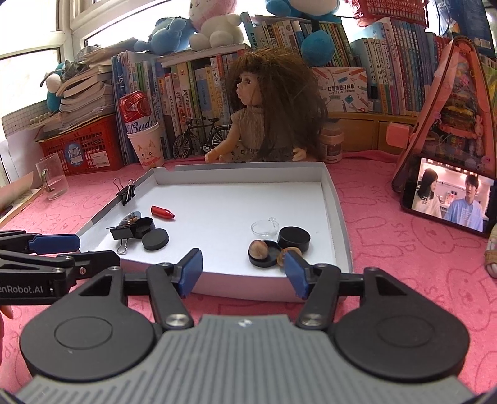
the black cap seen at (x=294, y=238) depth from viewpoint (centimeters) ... 22.8
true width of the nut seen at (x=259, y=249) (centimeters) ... 2.0
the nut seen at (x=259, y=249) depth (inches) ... 8.6
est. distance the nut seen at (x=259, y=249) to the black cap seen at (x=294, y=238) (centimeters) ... 3.7
